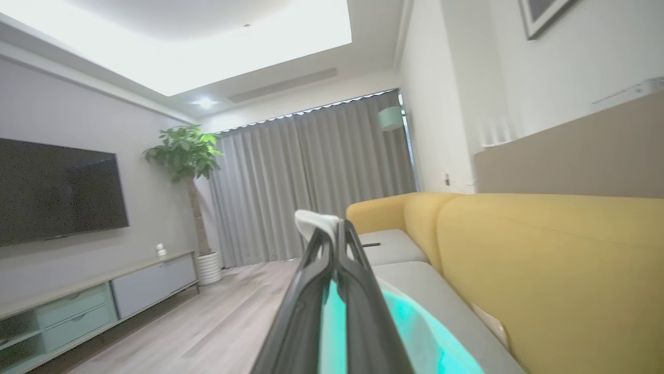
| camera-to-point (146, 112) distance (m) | 2.9 |
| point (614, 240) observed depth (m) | 0.4 |
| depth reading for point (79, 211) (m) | 2.0 |
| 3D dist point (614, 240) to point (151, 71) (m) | 3.7 |
